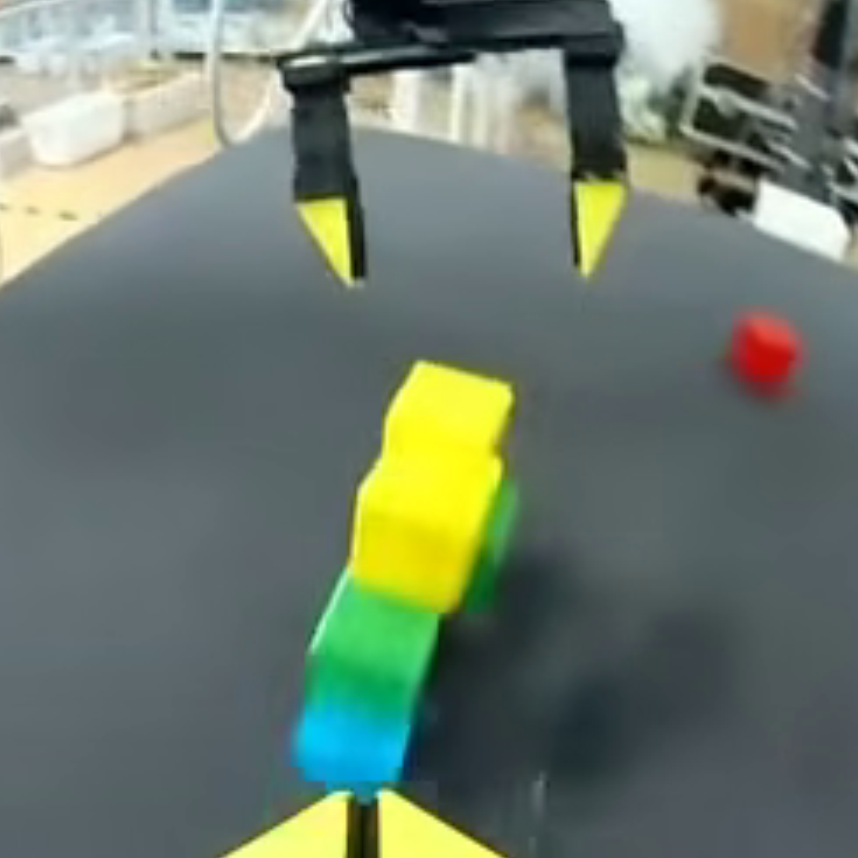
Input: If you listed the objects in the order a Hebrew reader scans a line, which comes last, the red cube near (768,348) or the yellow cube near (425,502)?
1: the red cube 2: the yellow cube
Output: 2
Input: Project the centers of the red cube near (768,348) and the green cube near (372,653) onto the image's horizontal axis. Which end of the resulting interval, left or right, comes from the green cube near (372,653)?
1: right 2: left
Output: 2
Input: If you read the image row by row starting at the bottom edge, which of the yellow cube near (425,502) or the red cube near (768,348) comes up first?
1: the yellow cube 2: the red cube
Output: 1
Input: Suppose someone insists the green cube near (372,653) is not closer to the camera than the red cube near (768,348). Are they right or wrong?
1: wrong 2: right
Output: 1
